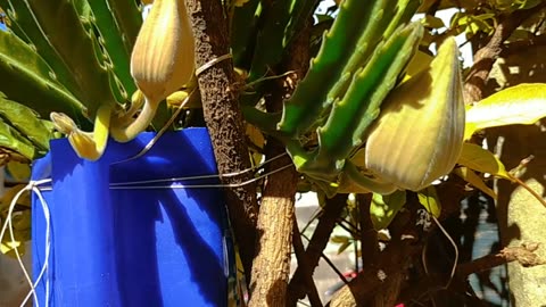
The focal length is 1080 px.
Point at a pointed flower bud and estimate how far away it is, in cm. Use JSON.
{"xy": [420, 125], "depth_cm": 68.0}
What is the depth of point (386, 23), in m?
0.736
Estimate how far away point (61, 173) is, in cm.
80.0
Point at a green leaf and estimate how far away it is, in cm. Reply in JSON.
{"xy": [481, 160], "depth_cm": 85.0}
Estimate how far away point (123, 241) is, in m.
0.815
